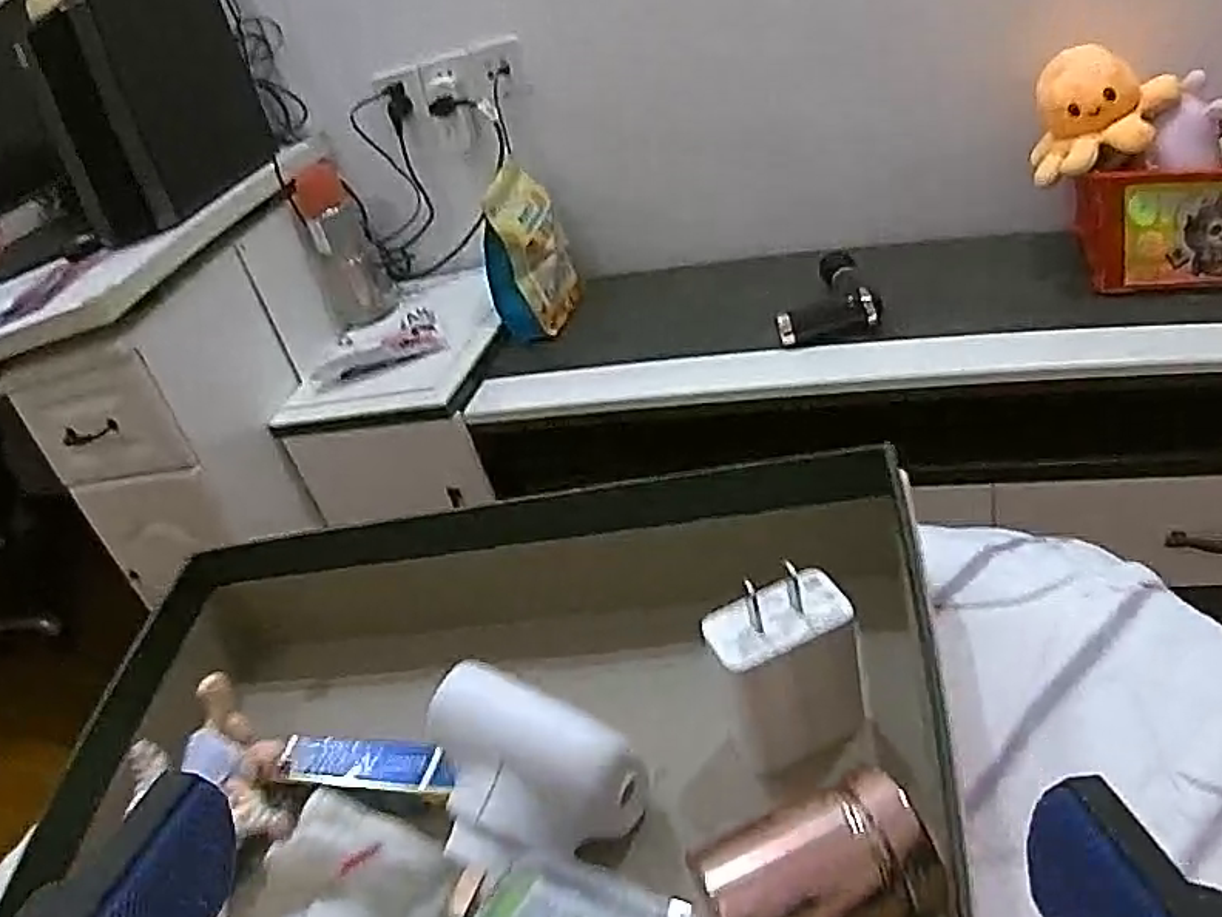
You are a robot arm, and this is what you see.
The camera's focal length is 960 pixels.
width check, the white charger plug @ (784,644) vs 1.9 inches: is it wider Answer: No.
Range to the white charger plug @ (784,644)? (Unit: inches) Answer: 10.0 inches.
